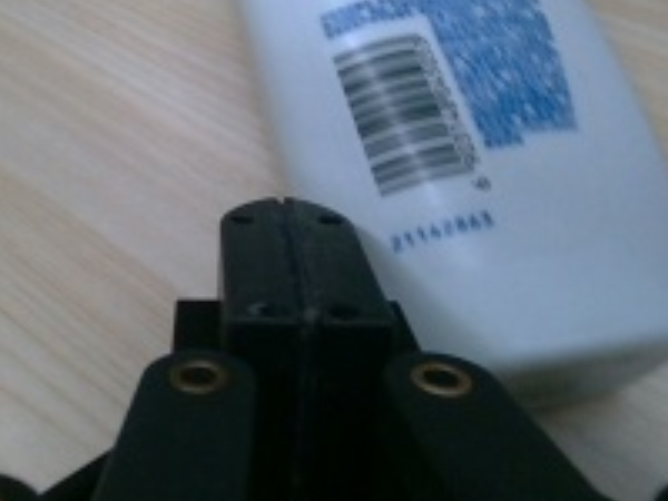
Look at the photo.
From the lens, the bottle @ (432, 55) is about 0.12 m away.
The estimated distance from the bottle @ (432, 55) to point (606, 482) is 0.07 m.
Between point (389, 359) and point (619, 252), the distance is 0.05 m.
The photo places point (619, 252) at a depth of 0.11 m.
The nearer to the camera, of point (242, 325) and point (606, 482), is point (242, 325).
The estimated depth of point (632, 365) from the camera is 0.12 m.
